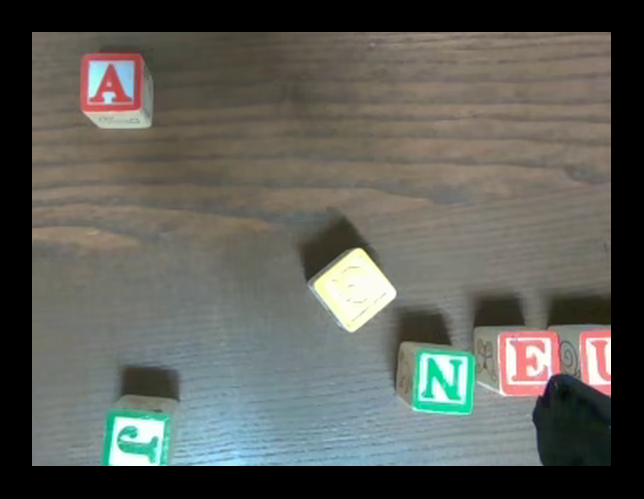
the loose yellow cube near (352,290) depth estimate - 261 millimetres
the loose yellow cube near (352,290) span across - 32 millimetres
